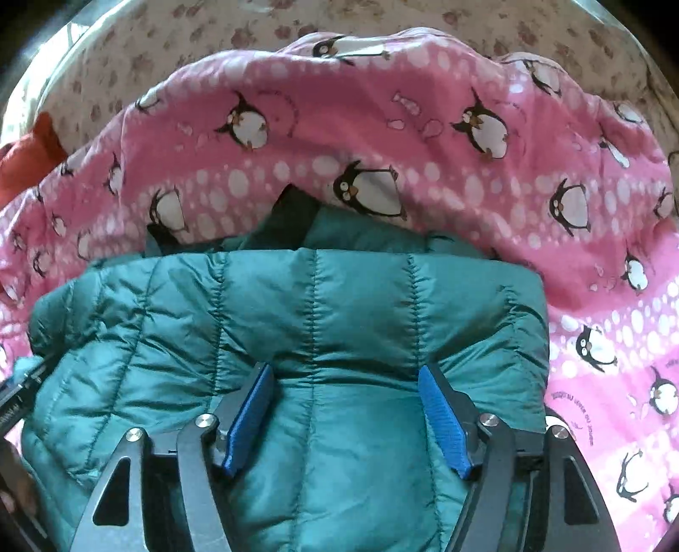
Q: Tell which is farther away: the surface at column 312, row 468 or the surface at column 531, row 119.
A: the surface at column 531, row 119
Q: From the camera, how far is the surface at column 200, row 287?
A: around 0.122 m
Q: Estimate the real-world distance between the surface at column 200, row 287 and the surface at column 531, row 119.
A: around 0.268 m
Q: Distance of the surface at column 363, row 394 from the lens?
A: around 0.109 m
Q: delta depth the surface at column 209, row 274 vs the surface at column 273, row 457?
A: around 0.042 m
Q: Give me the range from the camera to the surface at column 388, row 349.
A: around 0.115 m
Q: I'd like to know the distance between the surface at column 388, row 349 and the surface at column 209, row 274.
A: around 0.097 m
